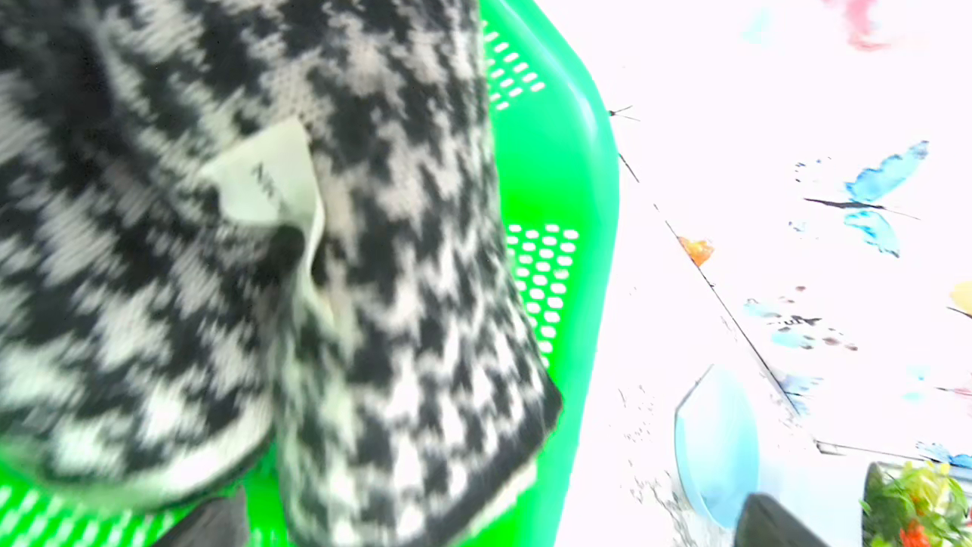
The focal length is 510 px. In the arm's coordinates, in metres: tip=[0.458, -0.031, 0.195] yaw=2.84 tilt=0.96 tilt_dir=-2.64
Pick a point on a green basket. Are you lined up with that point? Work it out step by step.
Green basket: pixel (563, 158)
Spot straight below the gripper: (264, 432)
Error right in the image ~ 0.143 m
Error up in the image ~ 0.112 m
Image right, in the arm's axes = (cos(yaw), sin(yaw)) = (cos(2.84), sin(2.84)) = (-0.955, 0.297)
Image up, in the arm's axes = (-sin(yaw), cos(yaw)) = (-0.297, -0.955)
Move = error right * image right + error up * image up = 0.143 * (-0.955, 0.297) + 0.112 * (-0.297, -0.955) = (-0.170, -0.064) m
New position = tip + move = (0.458, -0.031) + (-0.170, -0.064) = (0.288, -0.095) m
Length of the move = sqrt((-0.170)**2 + (-0.064)**2) = 0.182 m
Lined up (within 0.02 m)? 0.182 >= 0.02, so no
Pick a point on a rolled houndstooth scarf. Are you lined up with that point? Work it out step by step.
Rolled houndstooth scarf: pixel (294, 42)
Spot straight below the gripper: (264, 432)
Error right in the image ~ -0.026 m (measured in the arm's xy plane; from this camera angle, the point appears right of the landing spot)
Error up in the image ~ 0.093 m
Image right, in the arm's axes = (cos(yaw), sin(yaw)) = (cos(2.84), sin(2.84)) = (-0.955, 0.297)
Image up, in the arm's axes = (-sin(yaw), cos(yaw)) = (-0.297, -0.955)
Move = error right * image right + error up * image up = -0.026 * (-0.955, 0.297) + 0.093 * (-0.297, -0.955) = (-0.003, -0.097) m
New position = tip + move = (0.458, -0.031) + (-0.003, -0.097) = (0.455, -0.128) m
Length of the move = sqrt((-0.003)**2 + (-0.097)**2) = 0.097 m
Lined up (within 0.02 m)? 0.097 >= 0.02, so no
